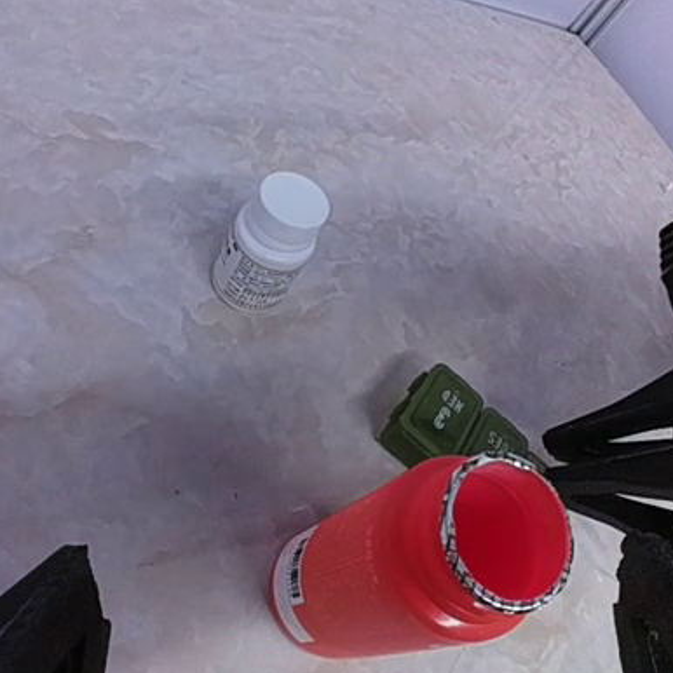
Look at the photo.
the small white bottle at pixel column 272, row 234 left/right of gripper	left
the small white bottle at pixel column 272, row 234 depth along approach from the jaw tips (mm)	151
